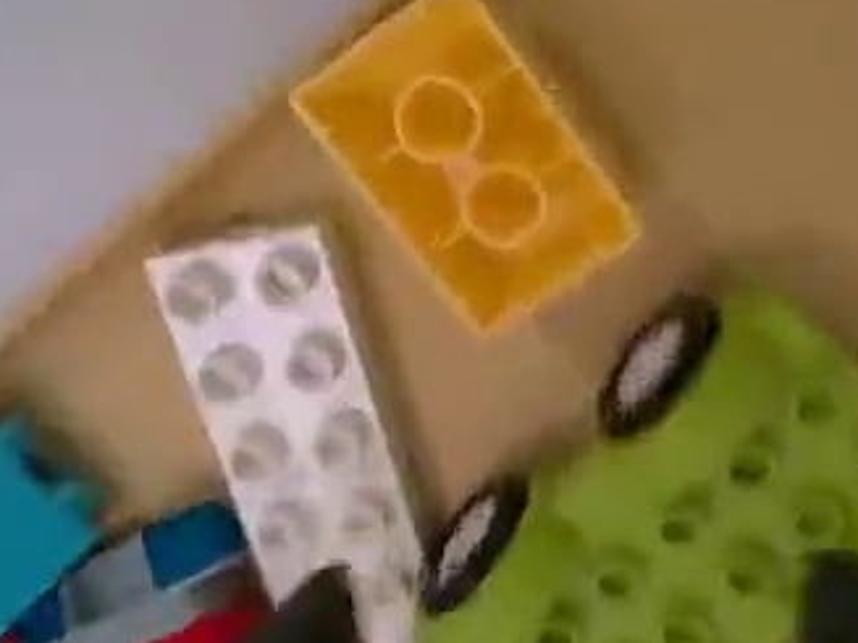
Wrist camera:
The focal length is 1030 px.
To push the yellow block at (468, 156) toward the white block at (289, 421), should I put my hand on the left or right side of the yellow block at (468, 156), as seen from the camera?
Right.
Compared with the yellow block at (468, 156), does the white block at (289, 421) have more room between it and the photo's top edge?
Yes.
Which object has less sideways clearance from the picture's right border, the yellow block at (468, 156) or the white block at (289, 421)?
The yellow block.
